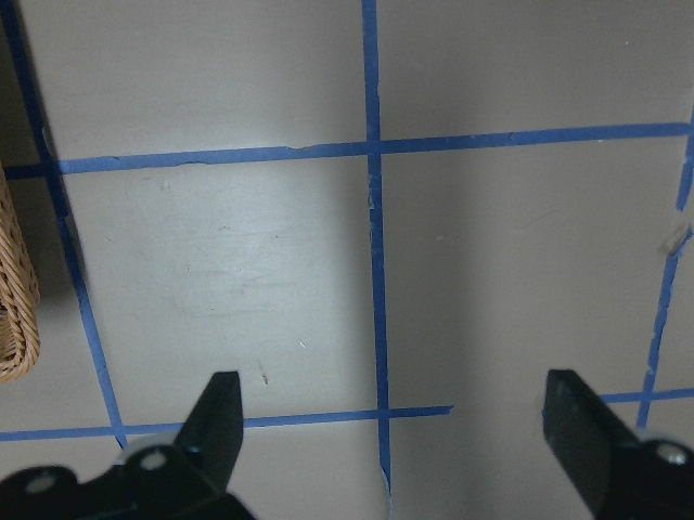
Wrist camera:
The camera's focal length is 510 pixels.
fingertip distance (the wicker basket @ (20, 346)): 0.30 m
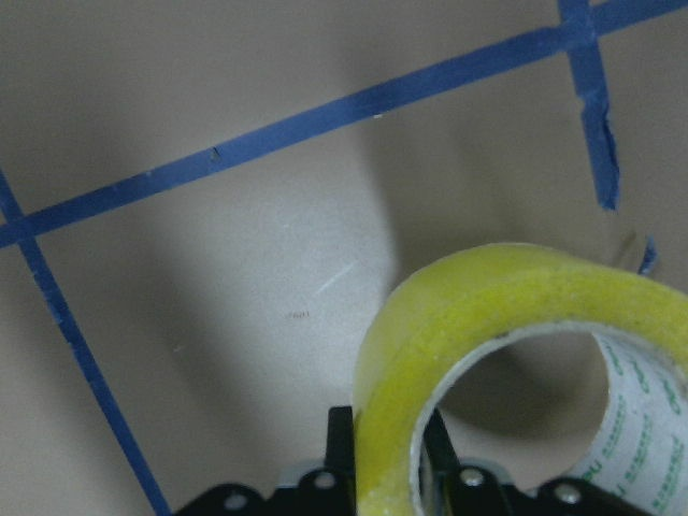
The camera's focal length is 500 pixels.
fingertip distance (the tape @ (486, 298)): 0.06 m
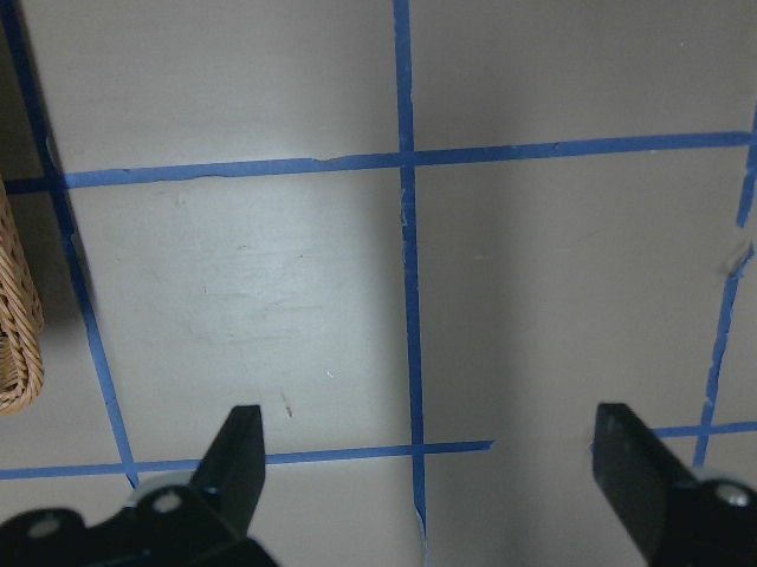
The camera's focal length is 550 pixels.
fingertip distance (the wicker basket @ (21, 377)): 0.31 m
